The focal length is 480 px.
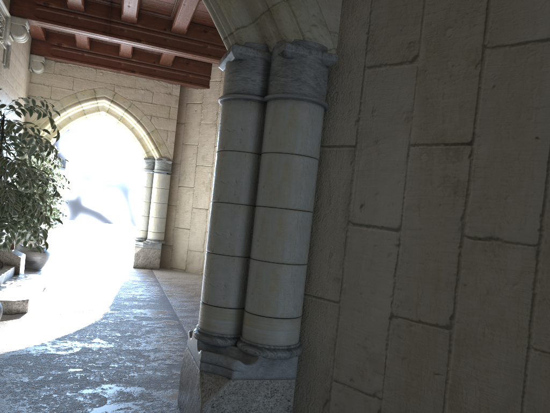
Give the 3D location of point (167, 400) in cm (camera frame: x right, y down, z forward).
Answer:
(-57, 90, 250)

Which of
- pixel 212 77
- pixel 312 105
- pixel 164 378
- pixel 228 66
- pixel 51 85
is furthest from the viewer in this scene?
pixel 212 77

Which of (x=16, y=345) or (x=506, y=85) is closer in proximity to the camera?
(x=506, y=85)

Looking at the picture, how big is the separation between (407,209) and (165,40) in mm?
4944

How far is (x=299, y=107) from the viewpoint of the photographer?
200cm

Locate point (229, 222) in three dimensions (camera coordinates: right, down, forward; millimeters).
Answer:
(-204, -26, 2109)

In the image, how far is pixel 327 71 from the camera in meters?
2.08

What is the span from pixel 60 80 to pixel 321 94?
20.2ft

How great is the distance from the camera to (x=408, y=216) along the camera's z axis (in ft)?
6.14

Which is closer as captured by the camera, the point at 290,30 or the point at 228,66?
the point at 290,30

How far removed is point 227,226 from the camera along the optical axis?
2110 mm

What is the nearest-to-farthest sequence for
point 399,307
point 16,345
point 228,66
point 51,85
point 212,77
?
point 399,307, point 228,66, point 16,345, point 51,85, point 212,77

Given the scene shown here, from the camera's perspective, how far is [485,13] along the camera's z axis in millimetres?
1713

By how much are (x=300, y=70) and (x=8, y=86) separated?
4.99 meters

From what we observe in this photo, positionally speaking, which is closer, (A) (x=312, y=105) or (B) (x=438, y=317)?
(B) (x=438, y=317)

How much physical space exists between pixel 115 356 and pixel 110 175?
6.52 metres

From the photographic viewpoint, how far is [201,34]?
19.7 feet

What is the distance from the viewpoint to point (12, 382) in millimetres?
2518

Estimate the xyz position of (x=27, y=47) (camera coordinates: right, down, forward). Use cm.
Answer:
(-336, -245, 645)

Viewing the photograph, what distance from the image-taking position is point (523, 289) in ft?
5.18

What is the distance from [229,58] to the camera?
2.12 m

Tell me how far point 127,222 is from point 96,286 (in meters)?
3.83

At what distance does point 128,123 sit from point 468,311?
6.76 metres
